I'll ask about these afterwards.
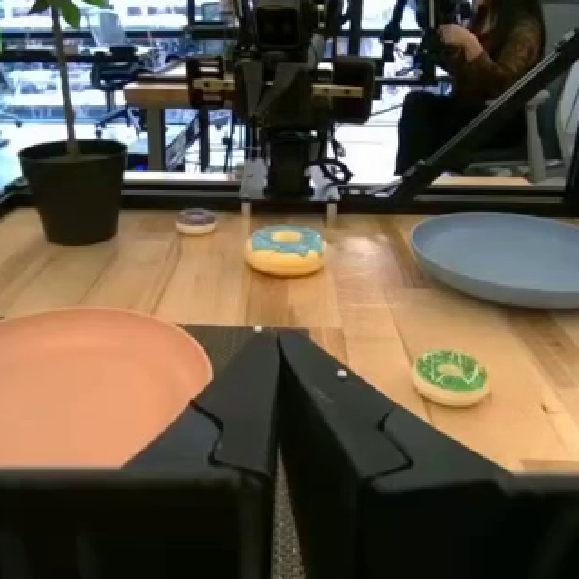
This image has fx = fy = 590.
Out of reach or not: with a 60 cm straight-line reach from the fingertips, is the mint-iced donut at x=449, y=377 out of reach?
No
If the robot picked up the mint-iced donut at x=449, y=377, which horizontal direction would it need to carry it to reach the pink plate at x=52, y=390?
left
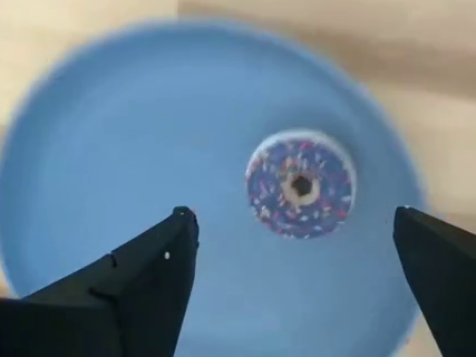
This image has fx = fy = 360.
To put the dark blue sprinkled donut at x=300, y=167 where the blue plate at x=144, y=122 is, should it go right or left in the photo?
left
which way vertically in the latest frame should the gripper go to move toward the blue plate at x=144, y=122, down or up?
up
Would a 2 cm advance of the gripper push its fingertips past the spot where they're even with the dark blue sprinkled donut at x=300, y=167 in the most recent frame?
No
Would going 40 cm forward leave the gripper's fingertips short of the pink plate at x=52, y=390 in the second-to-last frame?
No
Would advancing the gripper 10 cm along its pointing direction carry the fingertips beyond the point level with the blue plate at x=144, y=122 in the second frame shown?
Yes
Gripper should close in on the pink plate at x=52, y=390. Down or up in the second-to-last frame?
down
